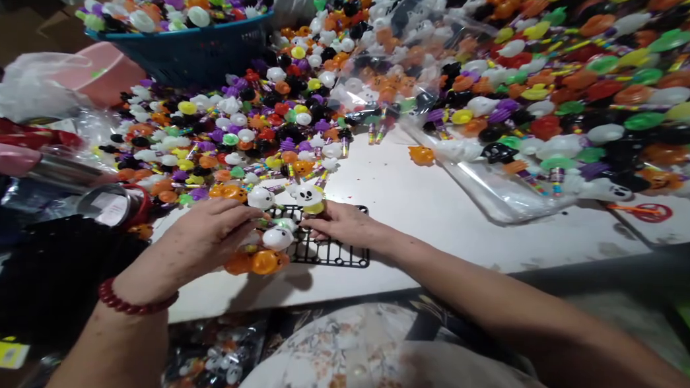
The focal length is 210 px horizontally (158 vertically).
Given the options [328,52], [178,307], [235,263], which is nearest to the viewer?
[235,263]

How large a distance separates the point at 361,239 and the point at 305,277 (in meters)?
0.142

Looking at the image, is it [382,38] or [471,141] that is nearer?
[471,141]

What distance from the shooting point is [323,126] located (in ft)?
1.406

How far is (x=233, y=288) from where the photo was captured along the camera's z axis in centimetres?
33.7

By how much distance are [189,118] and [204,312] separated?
47.8 centimetres

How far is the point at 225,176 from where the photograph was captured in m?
0.382

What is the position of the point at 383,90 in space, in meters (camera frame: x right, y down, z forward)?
(0.077, -0.282, 0.425)

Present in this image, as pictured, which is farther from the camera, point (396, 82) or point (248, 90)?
point (396, 82)

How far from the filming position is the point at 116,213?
39.5cm

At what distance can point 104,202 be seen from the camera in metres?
0.401

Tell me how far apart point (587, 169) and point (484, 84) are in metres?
0.239

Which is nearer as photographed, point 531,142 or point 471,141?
point 531,142

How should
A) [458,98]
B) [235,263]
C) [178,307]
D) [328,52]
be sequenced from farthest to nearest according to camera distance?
1. [328,52]
2. [458,98]
3. [178,307]
4. [235,263]

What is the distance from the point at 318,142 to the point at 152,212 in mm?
400

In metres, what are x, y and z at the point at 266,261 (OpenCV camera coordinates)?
(-0.089, 0.099, 0.230)

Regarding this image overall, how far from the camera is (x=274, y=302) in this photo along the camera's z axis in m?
0.326

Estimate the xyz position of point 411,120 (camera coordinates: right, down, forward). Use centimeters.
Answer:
(11.9, -18.0, 39.0)

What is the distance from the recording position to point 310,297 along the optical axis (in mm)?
326

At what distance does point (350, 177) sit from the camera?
40.7 cm

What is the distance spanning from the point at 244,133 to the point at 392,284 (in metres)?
0.424

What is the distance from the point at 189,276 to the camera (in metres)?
0.175

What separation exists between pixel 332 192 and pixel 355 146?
14.2cm
